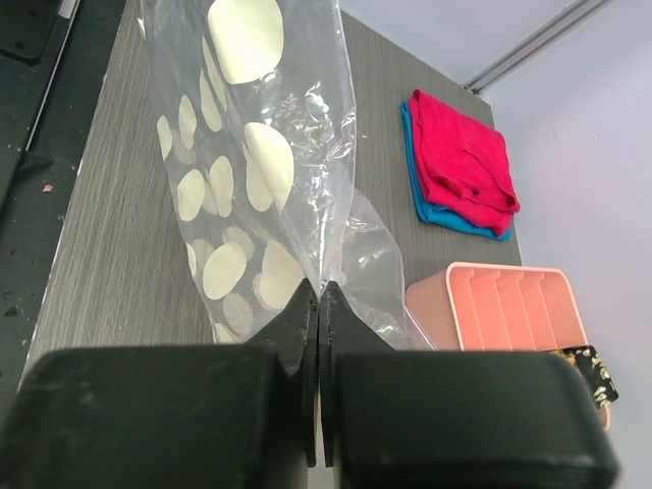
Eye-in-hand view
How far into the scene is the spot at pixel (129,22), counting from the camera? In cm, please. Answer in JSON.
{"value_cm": 42.4}
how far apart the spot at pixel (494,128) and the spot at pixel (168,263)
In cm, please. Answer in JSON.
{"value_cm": 73.7}
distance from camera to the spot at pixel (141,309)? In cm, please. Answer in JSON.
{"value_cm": 34.1}
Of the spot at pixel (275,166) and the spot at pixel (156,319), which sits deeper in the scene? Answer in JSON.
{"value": "spot at pixel (156,319)"}
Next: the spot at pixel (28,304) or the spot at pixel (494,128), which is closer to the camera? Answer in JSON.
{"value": "spot at pixel (28,304)"}
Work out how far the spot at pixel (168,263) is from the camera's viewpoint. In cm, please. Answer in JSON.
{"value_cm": 36.7}
